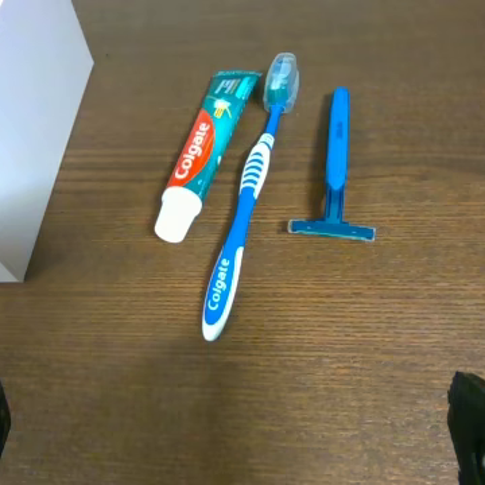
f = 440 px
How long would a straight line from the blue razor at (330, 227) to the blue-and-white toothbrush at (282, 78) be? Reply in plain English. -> The vector from the blue razor at (330, 227) to the blue-and-white toothbrush at (282, 78) has a length of 10.6 cm.
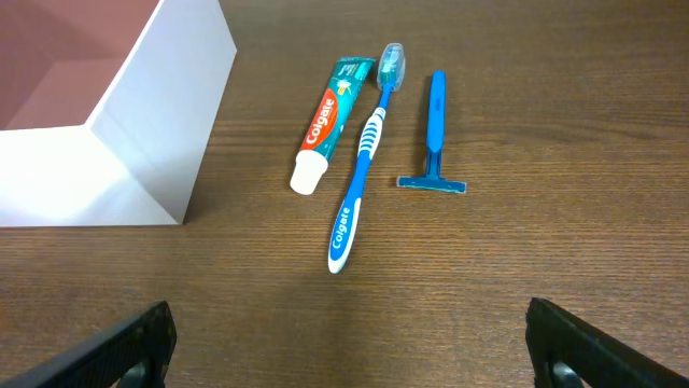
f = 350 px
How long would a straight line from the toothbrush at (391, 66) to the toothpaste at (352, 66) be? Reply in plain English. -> The vector from the toothbrush at (391, 66) to the toothpaste at (352, 66) has a length of 3.6 cm.
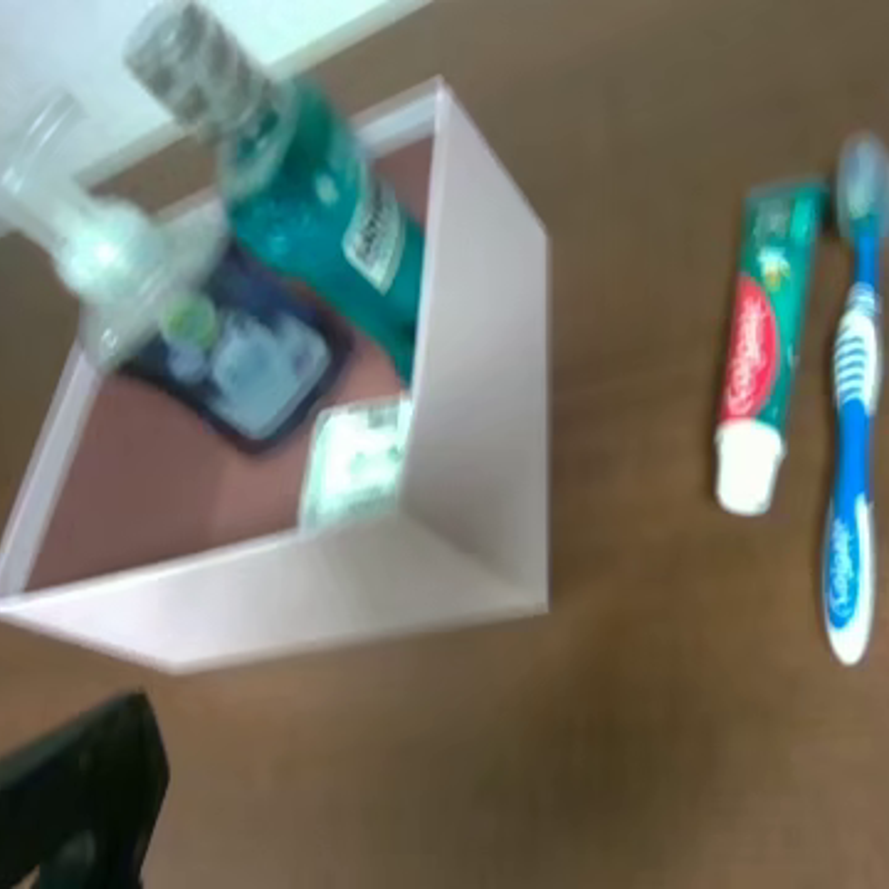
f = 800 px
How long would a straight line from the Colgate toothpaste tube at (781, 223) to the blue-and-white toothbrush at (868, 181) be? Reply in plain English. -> The vector from the Colgate toothpaste tube at (781, 223) to the blue-and-white toothbrush at (868, 181) has a length of 3.4 cm.
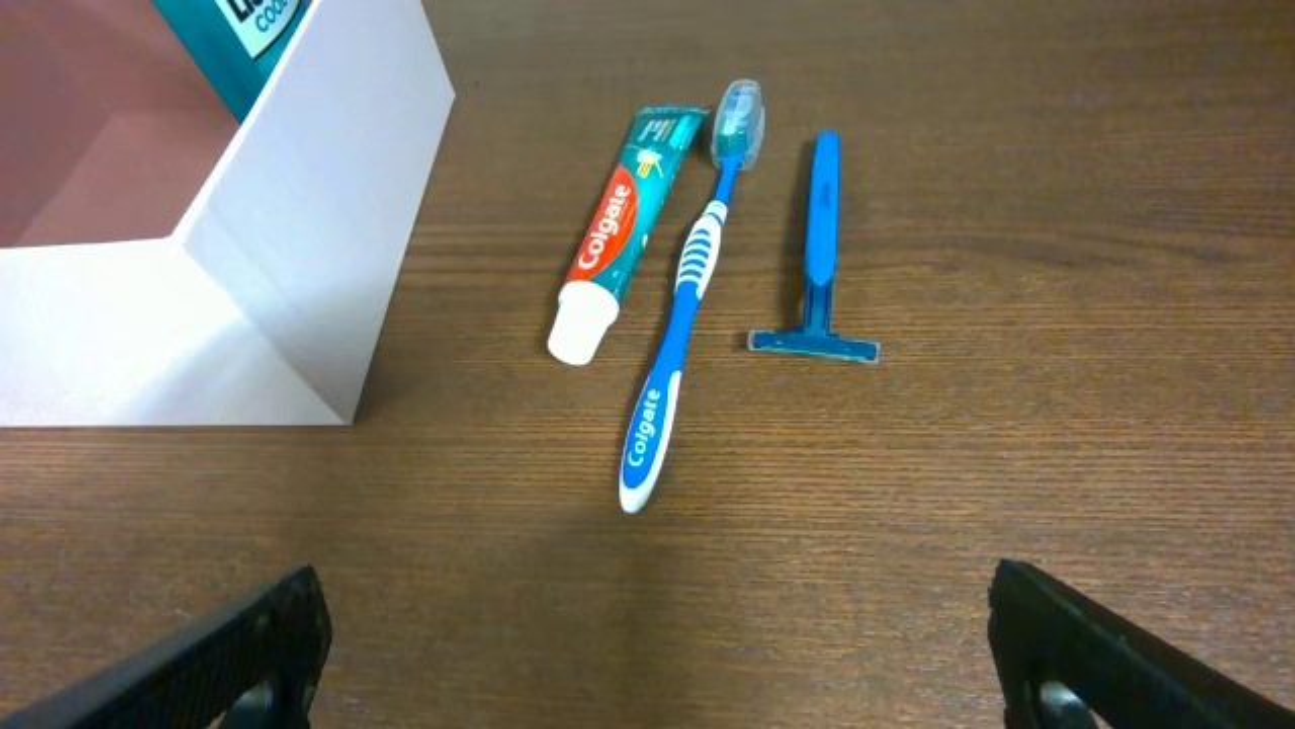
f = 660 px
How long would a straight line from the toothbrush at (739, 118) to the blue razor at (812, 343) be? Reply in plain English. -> The vector from the toothbrush at (739, 118) to the blue razor at (812, 343) has a length of 10.7 cm.
